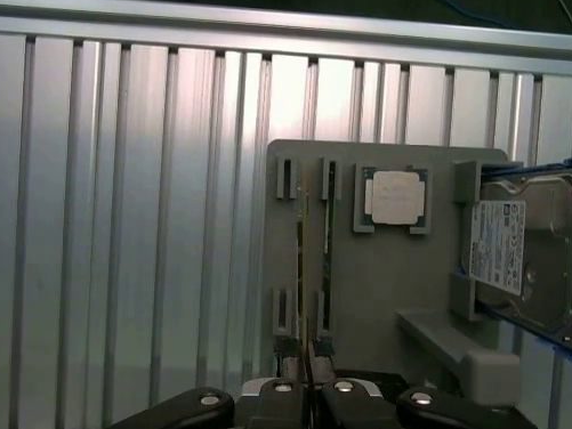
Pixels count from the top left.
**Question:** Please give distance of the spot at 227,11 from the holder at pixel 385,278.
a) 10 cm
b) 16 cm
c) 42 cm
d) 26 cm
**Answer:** d

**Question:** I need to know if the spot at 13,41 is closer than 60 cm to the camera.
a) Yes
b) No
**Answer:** a

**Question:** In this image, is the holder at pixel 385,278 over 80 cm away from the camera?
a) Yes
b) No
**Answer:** b

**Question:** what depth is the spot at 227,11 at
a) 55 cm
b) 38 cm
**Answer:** b

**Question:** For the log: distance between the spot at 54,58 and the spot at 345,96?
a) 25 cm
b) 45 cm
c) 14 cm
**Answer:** a

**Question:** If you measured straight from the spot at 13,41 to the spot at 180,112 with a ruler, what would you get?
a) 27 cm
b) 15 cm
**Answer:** b

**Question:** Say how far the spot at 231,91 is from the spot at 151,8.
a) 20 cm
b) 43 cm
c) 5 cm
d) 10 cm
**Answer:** d

